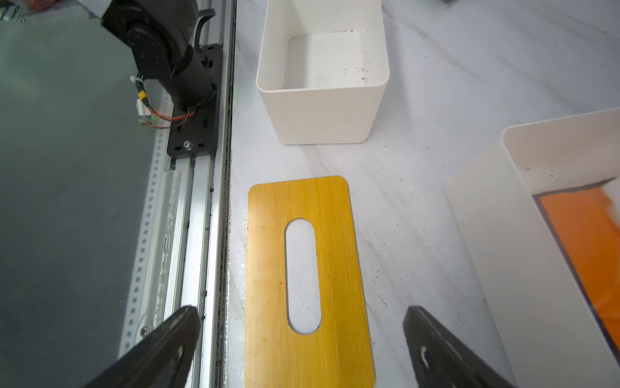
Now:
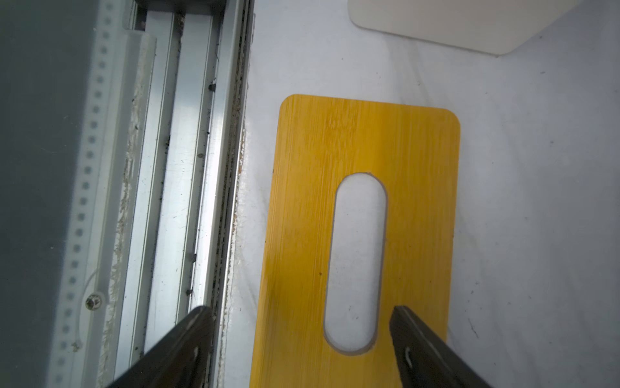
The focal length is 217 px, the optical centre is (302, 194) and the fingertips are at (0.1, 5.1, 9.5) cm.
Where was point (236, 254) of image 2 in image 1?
[231, 283]
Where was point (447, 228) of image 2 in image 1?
[351, 240]
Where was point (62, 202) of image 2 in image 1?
[127, 272]
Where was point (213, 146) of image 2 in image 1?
[213, 221]
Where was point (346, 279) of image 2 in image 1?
[298, 285]
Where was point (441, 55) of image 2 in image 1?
[331, 149]
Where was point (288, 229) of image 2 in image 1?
[259, 259]
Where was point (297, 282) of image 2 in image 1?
[268, 292]
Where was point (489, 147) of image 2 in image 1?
[366, 189]
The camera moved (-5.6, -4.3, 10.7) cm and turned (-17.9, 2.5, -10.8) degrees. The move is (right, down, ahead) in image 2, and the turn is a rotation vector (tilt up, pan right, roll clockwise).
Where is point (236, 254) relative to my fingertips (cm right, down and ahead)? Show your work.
Match in image 1: (231, 283)
Lens distortion: small, but non-square pixels can throw off triangulation
Estimated depth: about 15.4 cm
Right of the camera: about -4.6 cm
Down from the camera: about 4.0 cm
Offset = (right, down, depth) - fingertips = (-4.6, 4.0, 15.4) - (0.1, 5.1, 9.5) = (-4.7, -1.1, 5.9) cm
If I closed now, would that point be between the fingertips? no
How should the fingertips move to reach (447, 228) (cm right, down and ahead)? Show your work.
Match in image 1: (351, 240)
Lens distortion: small
With the camera's turn undone = (351, 240) rotated by (17.9, -2.5, 10.8) degrees = (337, 179)
Parallax in x = 337 - 447 = -110 px
Pixels from centre = 337 - 302 = 35 px
Depth = (focal length * move right - pixels from centre * move ahead) / parallax = (217 * (-5.6) - 35 * 10.7) / (-110) = (-1215.2 - 374.5) / (-110) = -1589.7 / (-110) = 14.5 cm
Right of the camera: about 9.8 cm
Down from the camera: about 2.1 cm
Offset = (right, down, depth) - fingertips = (9.8, 2.1, 14.5) - (0.1, 5.1, 9.5) = (9.7, -3.0, 5.0) cm
If I closed now, would that point be between the fingertips? no
